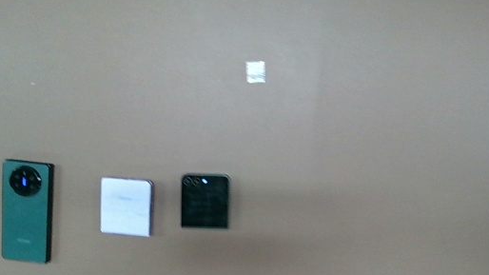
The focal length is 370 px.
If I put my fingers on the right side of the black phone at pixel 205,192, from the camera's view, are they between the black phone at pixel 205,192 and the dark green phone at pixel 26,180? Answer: no
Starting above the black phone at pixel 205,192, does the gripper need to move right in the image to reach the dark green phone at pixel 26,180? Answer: no
